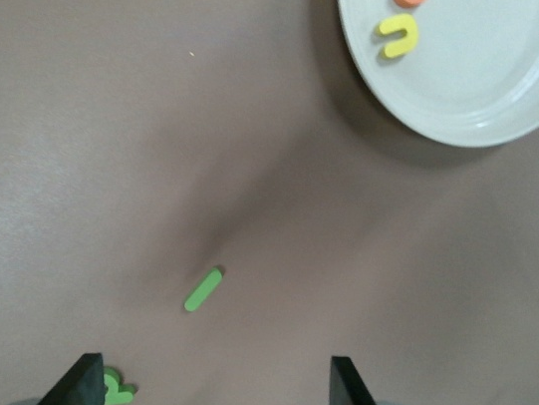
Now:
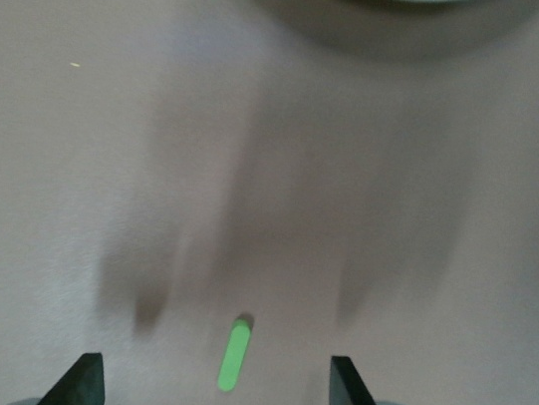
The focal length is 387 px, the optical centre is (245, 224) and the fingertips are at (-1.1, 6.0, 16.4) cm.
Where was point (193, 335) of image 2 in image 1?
[181, 265]
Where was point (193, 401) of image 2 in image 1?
[161, 309]
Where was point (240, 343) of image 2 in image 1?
[212, 282]
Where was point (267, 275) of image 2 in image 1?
[246, 247]
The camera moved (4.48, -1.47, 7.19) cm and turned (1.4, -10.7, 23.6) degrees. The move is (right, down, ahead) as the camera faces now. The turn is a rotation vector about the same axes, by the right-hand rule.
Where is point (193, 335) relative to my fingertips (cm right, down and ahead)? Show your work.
In image 1: (181, 265)
Lens distortion: small
With the camera's turn undone = (181, 265) rotated by (-1.4, 10.7, -23.6) degrees = (275, 281)
Parallax in x = 275 - 193 = 82 px
Pixels from centre = 275 - 245 = 30 px
Depth = (focal length × move right - pixels from centre × move ahead) / parallax = (387 × 4.48 - 30 × 7.19) / 82 = (1733.76 - 215.7) / 82 = 1518.06 / 82 = 18.5 cm
Right of the camera = (x - centre x) × depth / focal length = (193 - 245) × 18.5 / 387 = -2.5 cm
Down from the camera = (y - centre y) × depth / focal length = (335 - 224) × 18.5 / 387 = 5.3 cm
From the fingertips = (right, down, depth) - fingertips = (-2.5, 5.3, 18.5) - (-1.1, 6.0, 16.4) = (-1.4, -0.7, 2.1) cm
Would closing now pinch that exact spot? no
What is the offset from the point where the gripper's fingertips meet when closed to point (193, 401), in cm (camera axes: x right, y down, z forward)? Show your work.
In image 1: (161, 309)
Lens distortion: small
With the camera's turn undone = (161, 309) rotated by (-1.4, 10.7, -23.6) degrees = (275, 329)
Parallax in x = 275 - 193 = 82 px
Pixels from centre = 275 - 245 = 30 px
Depth = (focal length × move right - pixels from centre × move ahead) / parallax = (387 × 4.48 - 30 × 7.19) / 82 = (1733.76 - 215.7) / 82 = 1518.06 / 82 = 18.5 cm
Right of the camera = (x - centre x) × depth / focal length = (193 - 245) × 18.5 / 387 = -2.5 cm
Down from the camera = (y - centre y) × depth / focal length = (401 - 224) × 18.5 / 387 = 8.5 cm
From the fingertips = (right, down, depth) - fingertips = (-2.5, 8.5, 18.5) - (-1.1, 6.0, 16.4) = (-1.4, 2.5, 2.1) cm
Would closing now pinch that exact spot? no
